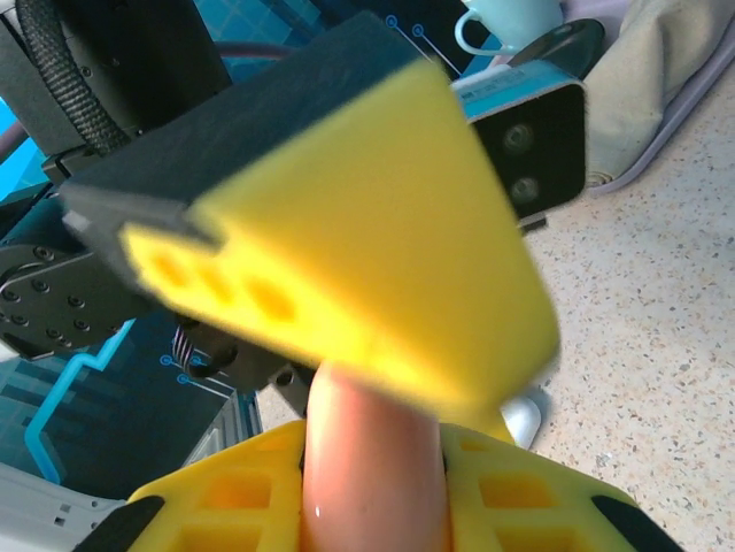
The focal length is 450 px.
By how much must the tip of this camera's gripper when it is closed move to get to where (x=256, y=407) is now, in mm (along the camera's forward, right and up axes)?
(578, -169, -155)

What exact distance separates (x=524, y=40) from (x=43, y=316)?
1.854 ft

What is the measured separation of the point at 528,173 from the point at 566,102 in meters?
0.021

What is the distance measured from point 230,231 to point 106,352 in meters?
0.740

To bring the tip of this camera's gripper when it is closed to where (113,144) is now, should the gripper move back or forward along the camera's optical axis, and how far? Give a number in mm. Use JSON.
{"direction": "forward", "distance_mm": 36}

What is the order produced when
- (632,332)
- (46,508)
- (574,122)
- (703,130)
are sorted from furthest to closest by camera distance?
(46,508), (703,130), (632,332), (574,122)

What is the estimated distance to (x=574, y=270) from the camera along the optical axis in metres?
0.346

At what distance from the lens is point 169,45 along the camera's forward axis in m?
0.141

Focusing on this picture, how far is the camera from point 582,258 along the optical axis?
13.62 inches

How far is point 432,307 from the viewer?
0.159ft

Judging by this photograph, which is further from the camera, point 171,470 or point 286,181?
point 171,470

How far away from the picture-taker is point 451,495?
0.064 meters

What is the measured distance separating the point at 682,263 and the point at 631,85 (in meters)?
0.151

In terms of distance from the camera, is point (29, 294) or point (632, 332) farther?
point (632, 332)

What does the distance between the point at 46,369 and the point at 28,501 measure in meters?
0.182

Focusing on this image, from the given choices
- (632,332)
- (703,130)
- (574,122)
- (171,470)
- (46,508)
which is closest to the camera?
(574,122)

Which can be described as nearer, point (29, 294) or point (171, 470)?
point (29, 294)

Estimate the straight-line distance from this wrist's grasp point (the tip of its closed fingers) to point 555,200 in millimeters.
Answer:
95

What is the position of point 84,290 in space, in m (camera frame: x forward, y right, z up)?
(0.137, -0.088, -0.003)

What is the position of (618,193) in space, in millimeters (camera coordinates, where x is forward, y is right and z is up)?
(350, 195, 68)

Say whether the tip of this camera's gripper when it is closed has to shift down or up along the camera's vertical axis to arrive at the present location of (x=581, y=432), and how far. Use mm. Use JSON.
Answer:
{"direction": "down", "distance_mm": 61}

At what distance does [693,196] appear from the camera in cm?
30.2

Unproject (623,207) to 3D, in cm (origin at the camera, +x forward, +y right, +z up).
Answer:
(34.0, 19.3, 5.6)

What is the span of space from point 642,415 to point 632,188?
0.176m

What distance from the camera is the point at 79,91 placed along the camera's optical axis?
125 millimetres

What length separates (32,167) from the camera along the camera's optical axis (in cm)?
52.3

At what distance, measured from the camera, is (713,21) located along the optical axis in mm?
325
